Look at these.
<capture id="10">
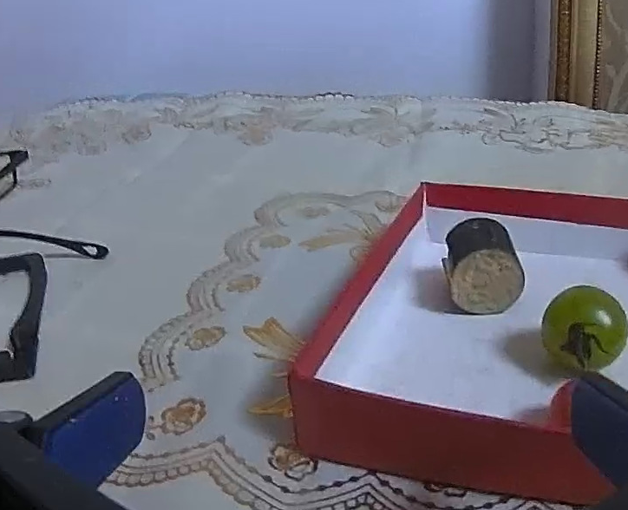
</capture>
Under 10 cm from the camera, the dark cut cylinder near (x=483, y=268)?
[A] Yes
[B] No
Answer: B
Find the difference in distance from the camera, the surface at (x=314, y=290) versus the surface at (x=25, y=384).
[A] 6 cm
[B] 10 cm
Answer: A
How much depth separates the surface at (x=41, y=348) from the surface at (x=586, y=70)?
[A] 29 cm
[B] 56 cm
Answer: B
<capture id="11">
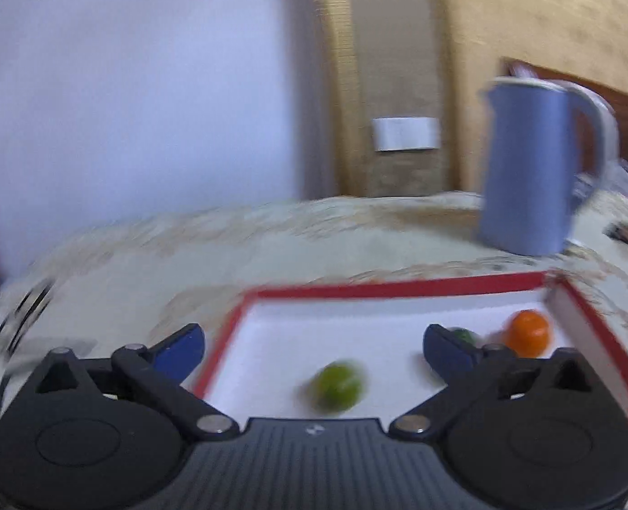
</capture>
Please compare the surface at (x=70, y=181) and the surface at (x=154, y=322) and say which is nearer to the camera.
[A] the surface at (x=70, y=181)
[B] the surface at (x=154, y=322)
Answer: B
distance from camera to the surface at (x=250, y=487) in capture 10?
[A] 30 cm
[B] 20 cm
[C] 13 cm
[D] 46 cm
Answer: B
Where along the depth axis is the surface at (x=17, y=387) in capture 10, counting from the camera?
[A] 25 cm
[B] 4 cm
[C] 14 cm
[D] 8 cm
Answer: A
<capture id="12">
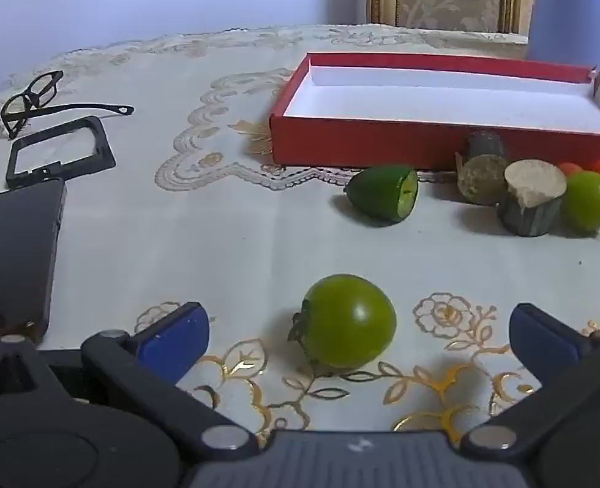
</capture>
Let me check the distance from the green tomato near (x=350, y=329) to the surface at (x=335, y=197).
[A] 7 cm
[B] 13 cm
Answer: B
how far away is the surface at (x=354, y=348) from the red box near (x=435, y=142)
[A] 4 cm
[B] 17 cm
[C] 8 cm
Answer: B
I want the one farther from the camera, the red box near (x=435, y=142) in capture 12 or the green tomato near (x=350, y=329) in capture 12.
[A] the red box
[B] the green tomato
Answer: A
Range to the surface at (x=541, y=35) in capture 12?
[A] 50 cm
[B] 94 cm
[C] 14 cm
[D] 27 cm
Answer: A
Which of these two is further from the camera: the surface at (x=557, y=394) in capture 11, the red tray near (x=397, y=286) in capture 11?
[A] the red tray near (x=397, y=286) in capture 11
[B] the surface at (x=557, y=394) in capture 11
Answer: A
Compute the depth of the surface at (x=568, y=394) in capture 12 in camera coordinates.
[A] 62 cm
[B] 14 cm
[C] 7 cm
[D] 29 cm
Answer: C
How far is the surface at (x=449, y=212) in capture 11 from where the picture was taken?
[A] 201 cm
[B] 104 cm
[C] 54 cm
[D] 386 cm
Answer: C
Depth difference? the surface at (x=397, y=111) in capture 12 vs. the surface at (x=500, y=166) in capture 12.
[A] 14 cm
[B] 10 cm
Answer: A
